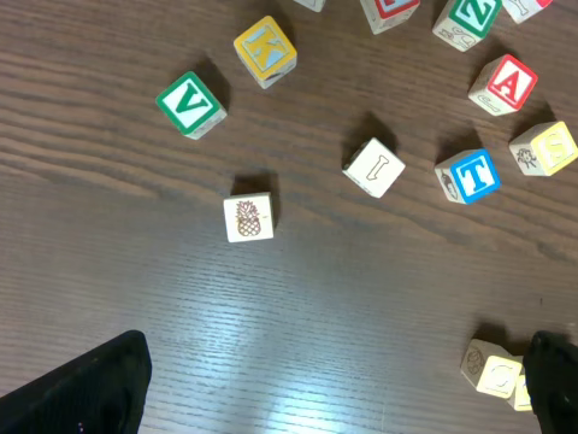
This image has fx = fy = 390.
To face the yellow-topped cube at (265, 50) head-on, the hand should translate 1.7 inches to the left and 2.3 inches up.
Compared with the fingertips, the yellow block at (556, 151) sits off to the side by 6.4 inches to the right.
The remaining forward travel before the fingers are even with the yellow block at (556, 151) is 8.0 inches.
